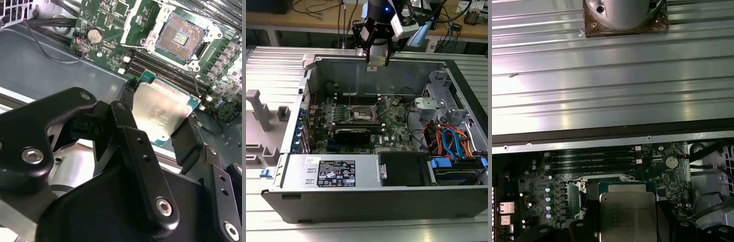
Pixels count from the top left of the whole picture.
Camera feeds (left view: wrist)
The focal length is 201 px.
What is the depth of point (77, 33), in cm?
28.1
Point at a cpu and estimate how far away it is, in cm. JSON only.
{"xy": [159, 103], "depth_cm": 14.5}
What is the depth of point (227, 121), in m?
0.364
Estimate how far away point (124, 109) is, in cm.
11.5
